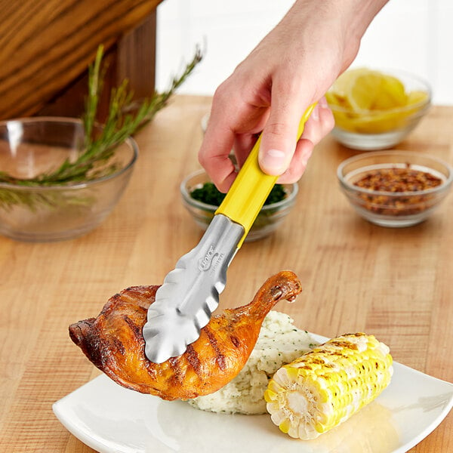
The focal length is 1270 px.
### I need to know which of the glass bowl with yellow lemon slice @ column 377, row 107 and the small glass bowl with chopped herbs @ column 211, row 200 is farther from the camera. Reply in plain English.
Seen from the camera, of the glass bowl with yellow lemon slice @ column 377, row 107 and the small glass bowl with chopped herbs @ column 211, row 200 the further one is the glass bowl with yellow lemon slice.

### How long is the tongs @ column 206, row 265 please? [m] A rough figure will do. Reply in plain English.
At full length, the tongs @ column 206, row 265 measures close to 0.21 m.

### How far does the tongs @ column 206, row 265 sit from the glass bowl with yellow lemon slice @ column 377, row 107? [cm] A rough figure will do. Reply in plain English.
Between the glass bowl with yellow lemon slice @ column 377, row 107 and the tongs @ column 206, row 265, the distance is 54 cm.

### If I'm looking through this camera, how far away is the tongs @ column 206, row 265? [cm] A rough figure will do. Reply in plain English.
Relative to the camera, the tongs @ column 206, row 265 sits at a depth of 92 cm.

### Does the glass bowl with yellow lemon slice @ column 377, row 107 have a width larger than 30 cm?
No.

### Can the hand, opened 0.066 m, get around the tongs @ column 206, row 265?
Yes.

